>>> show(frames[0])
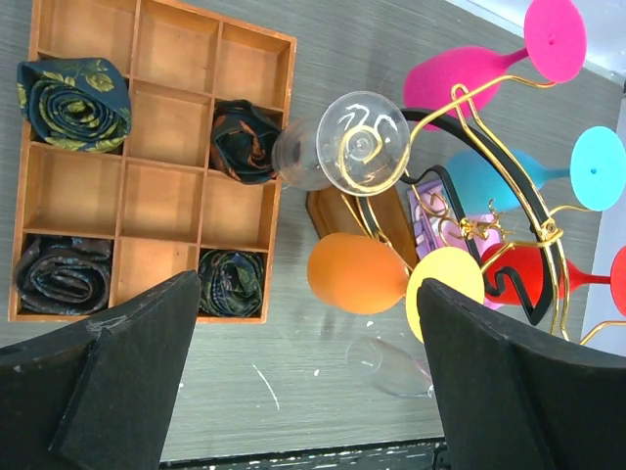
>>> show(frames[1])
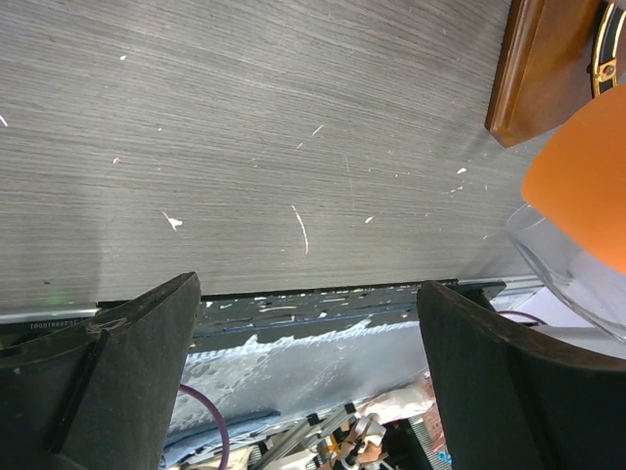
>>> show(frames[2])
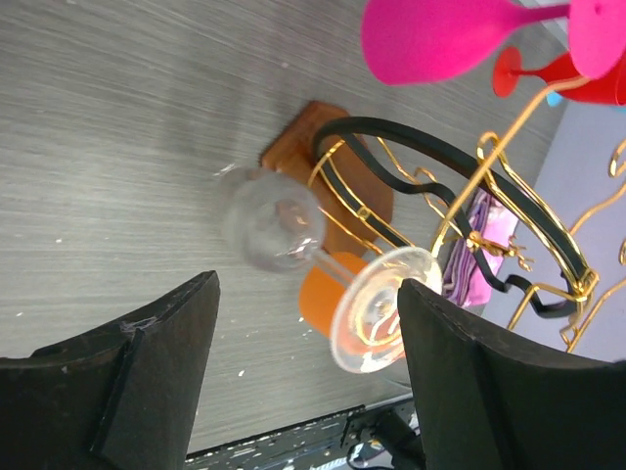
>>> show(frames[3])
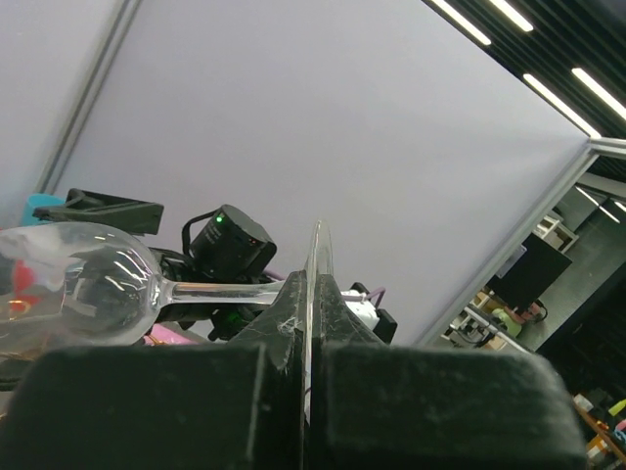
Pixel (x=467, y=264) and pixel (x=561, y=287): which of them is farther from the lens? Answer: Pixel (x=561, y=287).
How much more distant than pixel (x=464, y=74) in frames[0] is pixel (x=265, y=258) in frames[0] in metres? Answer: About 0.069 m.
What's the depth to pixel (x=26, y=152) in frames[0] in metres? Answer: About 0.360 m.
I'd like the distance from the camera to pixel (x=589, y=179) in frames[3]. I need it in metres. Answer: About 5.206 m.
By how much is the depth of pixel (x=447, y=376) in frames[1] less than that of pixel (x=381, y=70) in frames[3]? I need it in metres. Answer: 0.723 m.
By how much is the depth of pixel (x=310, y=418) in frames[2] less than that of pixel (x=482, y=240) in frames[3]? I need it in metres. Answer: 0.363 m.
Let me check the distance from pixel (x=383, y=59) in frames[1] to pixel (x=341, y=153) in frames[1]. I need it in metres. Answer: About 0.077 m.
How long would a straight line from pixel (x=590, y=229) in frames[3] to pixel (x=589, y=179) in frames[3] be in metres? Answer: About 0.876 m.
